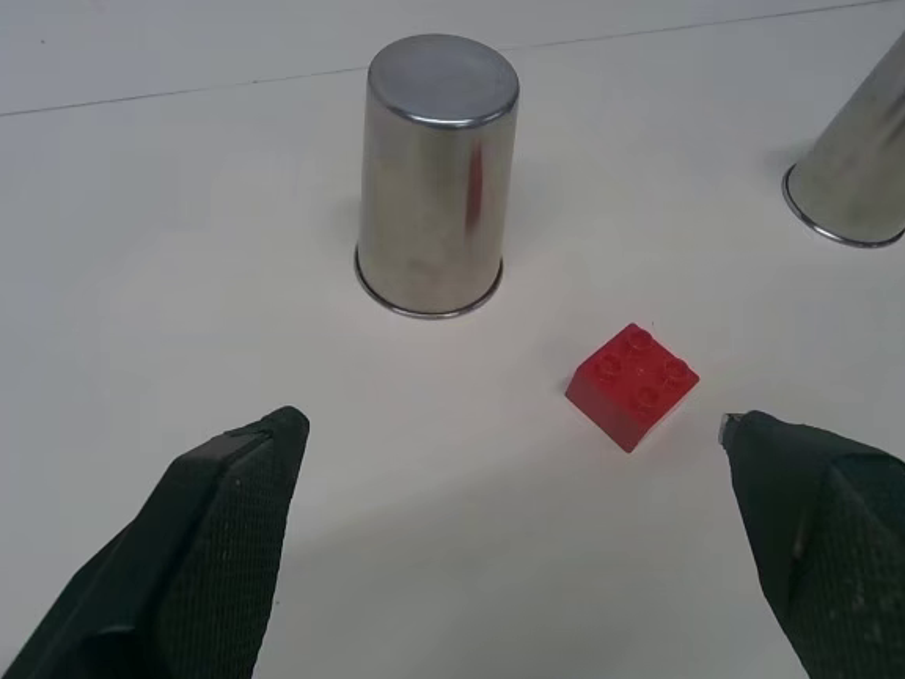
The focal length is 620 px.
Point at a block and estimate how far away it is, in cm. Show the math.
Location: (635, 387)
Opposite edges: (593, 421), (664, 348)
Size in the image = √((664 - 593)² + (421 - 348)²) = 102 px
Real size ≈ 3.6 cm
Distance from the camera = focal length · real size / size in the image = 620 · 3.6 / 102 = 21.9 cm
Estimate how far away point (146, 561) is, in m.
0.060
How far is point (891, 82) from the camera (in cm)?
24.4
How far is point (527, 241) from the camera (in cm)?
26.4
